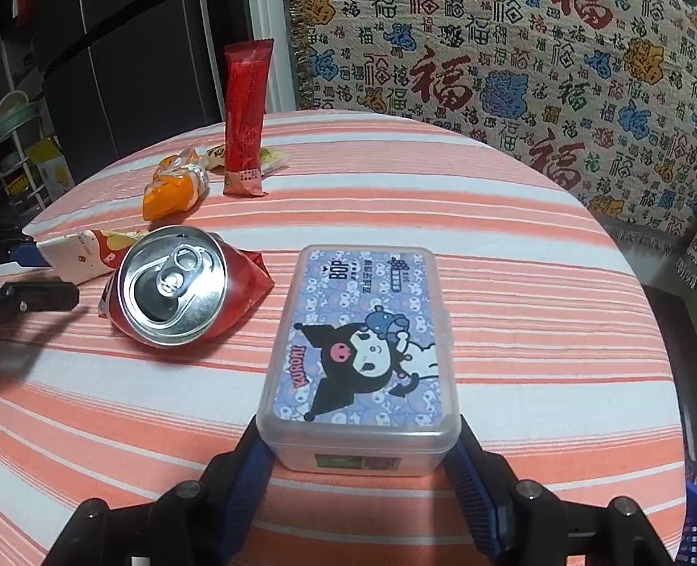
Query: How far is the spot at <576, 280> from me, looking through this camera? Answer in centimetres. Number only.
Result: 17.0
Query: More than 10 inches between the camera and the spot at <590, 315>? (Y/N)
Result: N
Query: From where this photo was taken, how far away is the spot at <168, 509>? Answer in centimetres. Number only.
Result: 6.2
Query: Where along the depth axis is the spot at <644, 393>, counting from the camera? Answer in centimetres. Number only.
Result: 11.3
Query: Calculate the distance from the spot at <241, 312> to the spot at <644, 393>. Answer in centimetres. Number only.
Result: 19.0
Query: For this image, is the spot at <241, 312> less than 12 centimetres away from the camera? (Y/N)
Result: N
